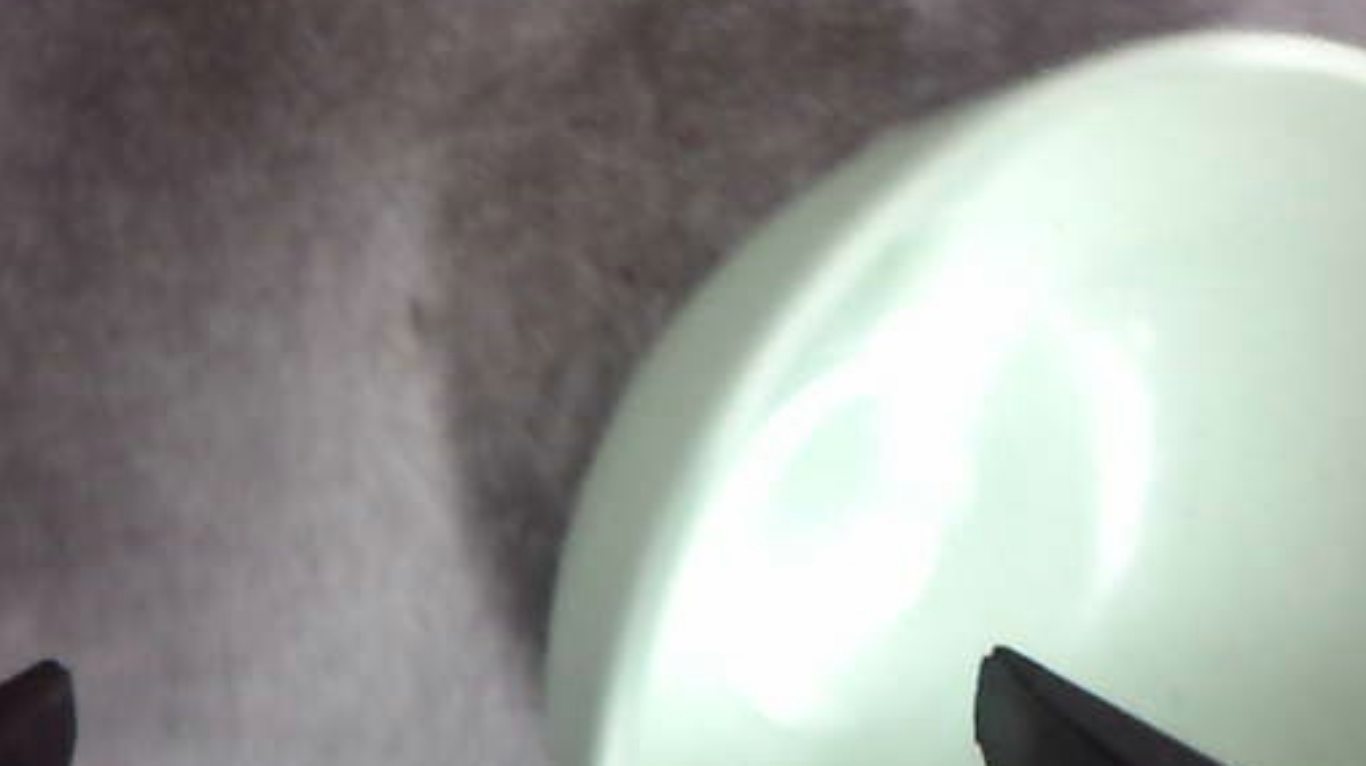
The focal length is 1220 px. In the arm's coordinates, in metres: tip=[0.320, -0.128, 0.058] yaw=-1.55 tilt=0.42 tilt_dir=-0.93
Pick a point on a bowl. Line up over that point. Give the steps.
Bowl: pixel (998, 555)
Spot straight below the gripper: (540, 689)
Offset right in the picture ≈ 0.083 m
Offset up in the picture ≈ -0.001 m
Picture right, in the arm's axes = (cos(yaw), sin(yaw)) = (cos(-1.55), sin(-1.55)) = (0.021, -1.000)
Picture up, in the arm's axes = (-sin(yaw), cos(yaw)) = (1.000, 0.021)
Move = offset right · picture right + offset up · picture up = 0.083 · (0.021, -1.000) + (-0.001) · (1.000, 0.021) = (0.001, -0.083) m
Target = tip + move = (0.320, -0.128) + (0.001, -0.083) = (0.321, -0.211) m
Length of the move = √(0.001² + (-0.083)²) = 0.083 m
Lined up before the move (within 0.02 m)? 0.083 ≥ 0.02, so no
